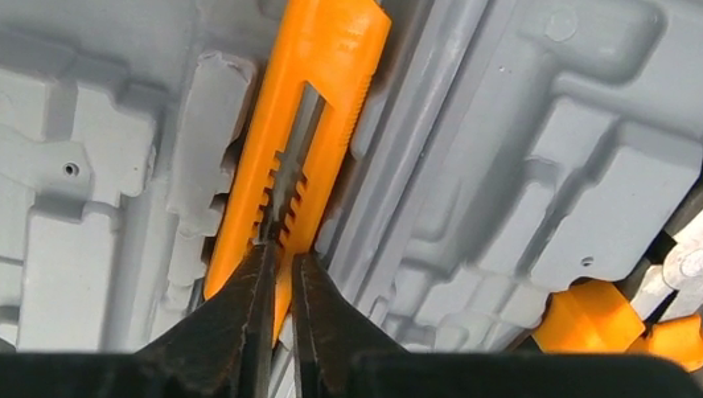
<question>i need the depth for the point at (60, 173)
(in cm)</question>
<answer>Estimated at 14.0cm.</answer>
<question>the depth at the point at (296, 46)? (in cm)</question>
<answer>The point at (296, 46) sits about 12.2cm away.</answer>
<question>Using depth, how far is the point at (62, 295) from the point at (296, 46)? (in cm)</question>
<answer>9.5cm or so.</answer>
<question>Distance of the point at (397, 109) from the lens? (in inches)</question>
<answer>It's 5.1in away.</answer>
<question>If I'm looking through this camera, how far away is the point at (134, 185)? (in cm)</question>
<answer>Roughly 13.8cm from the viewpoint.</answer>
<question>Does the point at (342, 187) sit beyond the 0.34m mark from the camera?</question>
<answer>no</answer>
